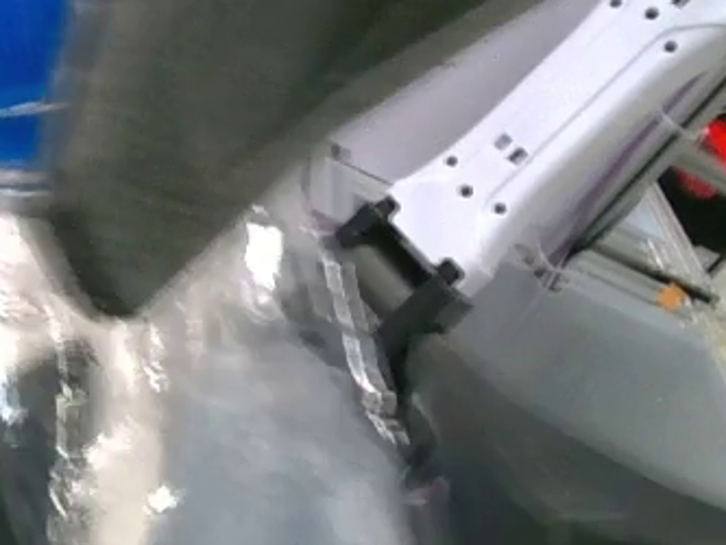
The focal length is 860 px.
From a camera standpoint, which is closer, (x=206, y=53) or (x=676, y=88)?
(x=206, y=53)

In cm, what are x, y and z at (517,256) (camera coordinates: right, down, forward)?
(14.5, -1.6, 82.2)

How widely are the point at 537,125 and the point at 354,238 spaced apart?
4.14 inches

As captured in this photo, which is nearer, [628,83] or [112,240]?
[112,240]

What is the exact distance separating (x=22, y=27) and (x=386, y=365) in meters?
0.38

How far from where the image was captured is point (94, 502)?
0.10 meters

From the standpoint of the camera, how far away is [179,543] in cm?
10.2

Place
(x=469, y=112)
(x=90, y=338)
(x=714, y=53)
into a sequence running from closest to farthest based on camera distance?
(x=90, y=338) < (x=714, y=53) < (x=469, y=112)

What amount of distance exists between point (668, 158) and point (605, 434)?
24.3 cm

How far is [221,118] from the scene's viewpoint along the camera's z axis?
3.00 inches

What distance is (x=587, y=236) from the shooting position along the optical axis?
32.09 inches

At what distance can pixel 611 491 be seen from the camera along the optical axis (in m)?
0.08

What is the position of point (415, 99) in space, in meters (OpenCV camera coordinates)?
(0.044, -0.149, 0.733)

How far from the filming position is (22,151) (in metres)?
0.07

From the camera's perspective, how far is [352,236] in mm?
433

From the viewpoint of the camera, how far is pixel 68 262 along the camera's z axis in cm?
6.8

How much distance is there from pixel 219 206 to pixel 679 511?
49 millimetres

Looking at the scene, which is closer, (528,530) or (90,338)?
(528,530)

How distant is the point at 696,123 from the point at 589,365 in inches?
8.76

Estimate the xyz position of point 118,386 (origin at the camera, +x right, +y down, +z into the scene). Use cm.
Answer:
(-2.9, 1.3, 9.9)

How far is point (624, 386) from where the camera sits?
2.517 ft

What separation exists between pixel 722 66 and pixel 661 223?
0.70m

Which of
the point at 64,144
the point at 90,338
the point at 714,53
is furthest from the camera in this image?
the point at 714,53
